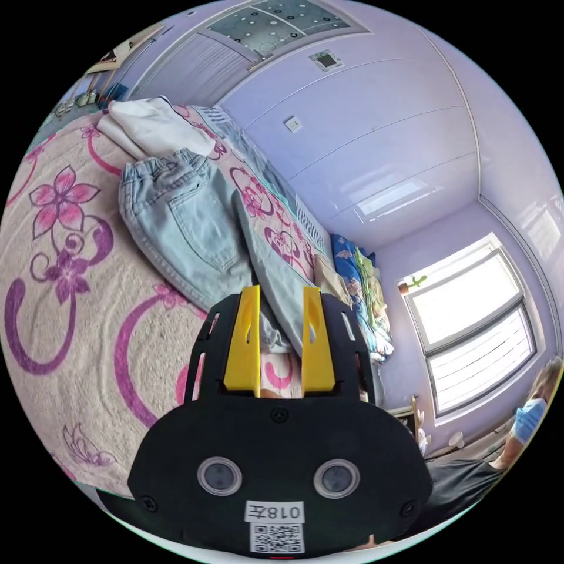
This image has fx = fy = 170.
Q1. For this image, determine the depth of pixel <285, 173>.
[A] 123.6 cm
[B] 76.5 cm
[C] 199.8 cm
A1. [A]

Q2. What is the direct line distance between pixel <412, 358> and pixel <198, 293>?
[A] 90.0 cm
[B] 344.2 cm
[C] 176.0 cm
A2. [C]

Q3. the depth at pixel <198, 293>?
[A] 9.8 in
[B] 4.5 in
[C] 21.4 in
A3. [A]

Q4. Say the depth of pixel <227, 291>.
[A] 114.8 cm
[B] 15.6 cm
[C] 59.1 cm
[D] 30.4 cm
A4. [D]

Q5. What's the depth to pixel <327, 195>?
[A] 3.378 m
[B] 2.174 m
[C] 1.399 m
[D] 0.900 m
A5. [C]

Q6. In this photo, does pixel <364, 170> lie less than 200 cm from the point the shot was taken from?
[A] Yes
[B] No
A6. [A]

